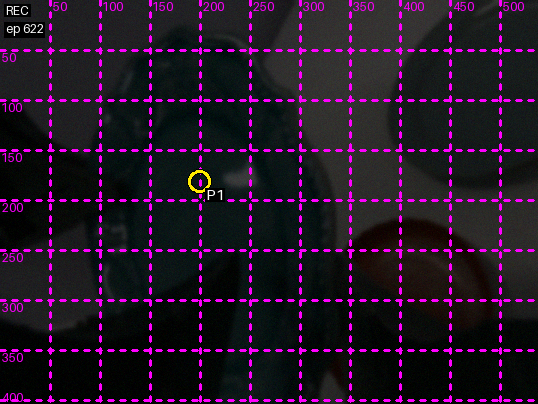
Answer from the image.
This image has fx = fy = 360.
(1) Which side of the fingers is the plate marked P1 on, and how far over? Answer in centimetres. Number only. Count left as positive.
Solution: +4.6
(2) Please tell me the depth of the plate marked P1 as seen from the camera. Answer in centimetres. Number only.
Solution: 18.6
